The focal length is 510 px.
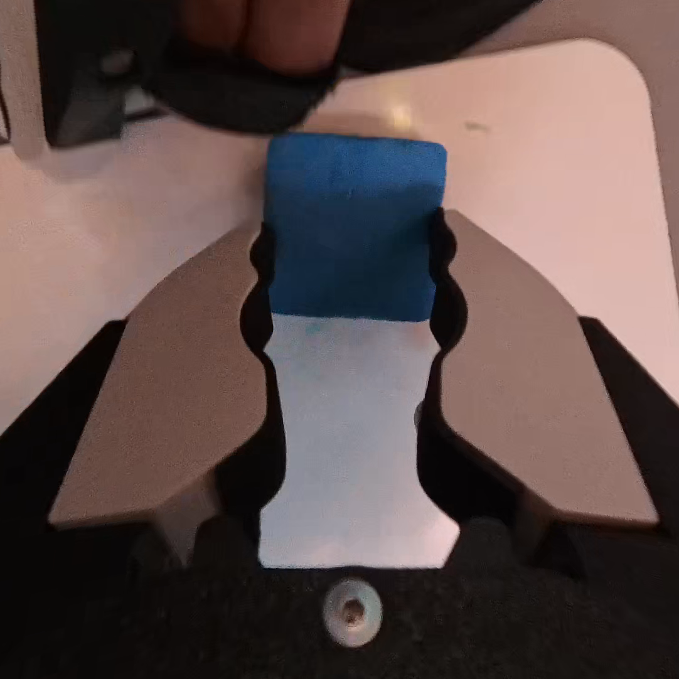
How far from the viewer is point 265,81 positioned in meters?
0.09

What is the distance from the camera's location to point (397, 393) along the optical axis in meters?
0.17

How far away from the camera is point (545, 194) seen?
151 millimetres

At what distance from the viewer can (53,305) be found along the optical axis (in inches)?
6.51

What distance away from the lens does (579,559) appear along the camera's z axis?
0.06m

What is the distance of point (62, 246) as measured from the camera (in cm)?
16.1

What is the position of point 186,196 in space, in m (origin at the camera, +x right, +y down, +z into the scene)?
(-0.048, -0.047, 0.157)

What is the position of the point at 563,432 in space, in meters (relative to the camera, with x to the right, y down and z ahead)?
(0.032, 0.012, 0.074)

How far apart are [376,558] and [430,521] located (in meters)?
0.02

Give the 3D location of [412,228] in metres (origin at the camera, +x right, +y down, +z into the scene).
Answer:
(0.020, -0.031, 0.132)

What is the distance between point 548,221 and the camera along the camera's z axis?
153mm

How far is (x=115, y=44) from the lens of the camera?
6.7 centimetres

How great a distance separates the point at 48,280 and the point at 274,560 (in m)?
0.12

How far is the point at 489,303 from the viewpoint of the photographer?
3.74 inches
